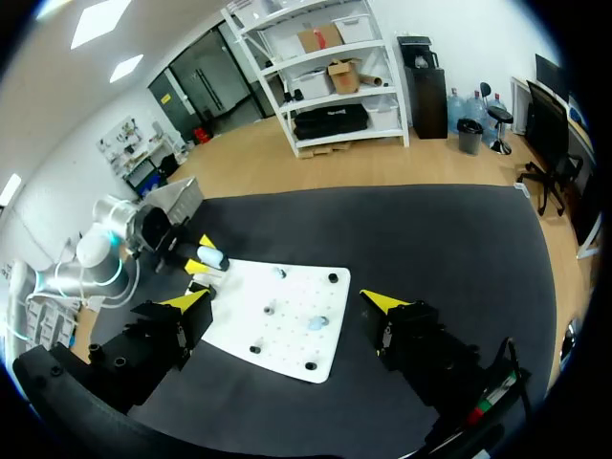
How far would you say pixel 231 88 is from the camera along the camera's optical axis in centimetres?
322.8

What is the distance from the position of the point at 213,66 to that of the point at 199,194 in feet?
12.990

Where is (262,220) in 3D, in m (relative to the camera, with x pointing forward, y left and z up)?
(0.420, 0.063, 0.006)

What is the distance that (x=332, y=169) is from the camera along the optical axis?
1.737 meters

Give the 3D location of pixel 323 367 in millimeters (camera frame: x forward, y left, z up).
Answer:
(194, -37, -171)

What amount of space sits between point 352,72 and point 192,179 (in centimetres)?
149.5

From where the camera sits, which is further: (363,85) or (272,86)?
(272,86)

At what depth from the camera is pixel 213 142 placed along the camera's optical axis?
401.2 centimetres

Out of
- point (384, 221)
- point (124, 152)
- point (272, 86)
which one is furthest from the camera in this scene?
point (124, 152)

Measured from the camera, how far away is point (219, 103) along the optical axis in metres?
3.549

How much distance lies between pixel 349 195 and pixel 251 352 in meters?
0.317

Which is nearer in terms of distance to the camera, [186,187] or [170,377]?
[170,377]

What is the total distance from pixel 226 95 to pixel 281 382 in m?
4.448

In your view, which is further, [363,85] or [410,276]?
[363,85]

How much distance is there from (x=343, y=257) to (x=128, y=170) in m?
4.728

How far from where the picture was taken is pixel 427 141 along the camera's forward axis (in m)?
1.513

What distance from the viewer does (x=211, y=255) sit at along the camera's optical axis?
1.055ft

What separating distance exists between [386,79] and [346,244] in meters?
1.946

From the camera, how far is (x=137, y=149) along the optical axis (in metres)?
3.317

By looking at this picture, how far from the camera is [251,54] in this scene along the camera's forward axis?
1.306 meters

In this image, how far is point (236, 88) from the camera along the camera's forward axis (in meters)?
3.215

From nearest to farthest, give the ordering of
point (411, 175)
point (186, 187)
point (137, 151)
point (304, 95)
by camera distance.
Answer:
point (186, 187), point (411, 175), point (304, 95), point (137, 151)

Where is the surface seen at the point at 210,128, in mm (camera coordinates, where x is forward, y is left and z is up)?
(4080, 1905, 2211)
